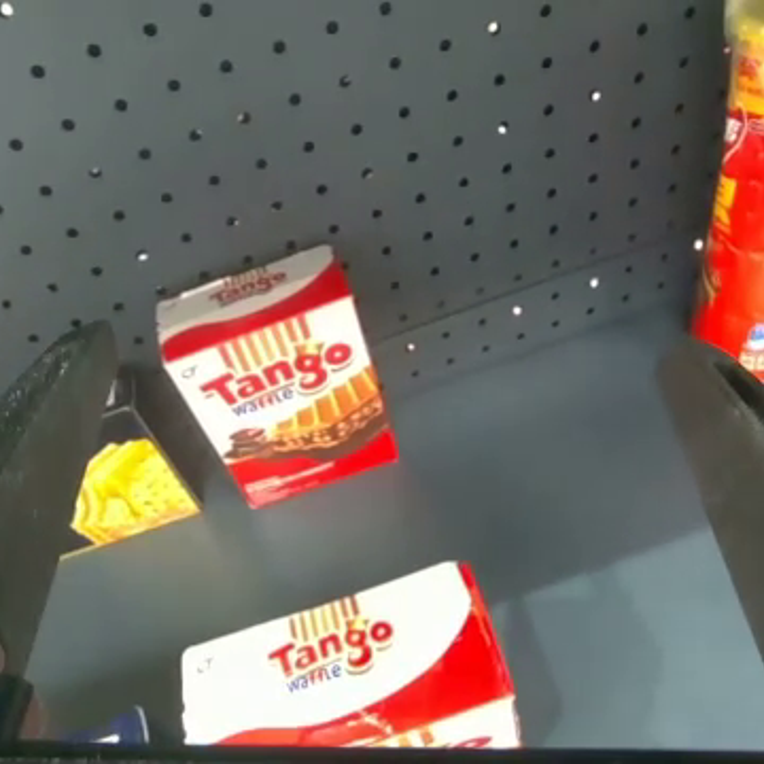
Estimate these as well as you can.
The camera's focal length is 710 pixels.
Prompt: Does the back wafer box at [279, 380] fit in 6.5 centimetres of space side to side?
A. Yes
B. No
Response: B

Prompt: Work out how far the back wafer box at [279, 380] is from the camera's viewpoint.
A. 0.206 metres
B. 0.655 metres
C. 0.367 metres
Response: C

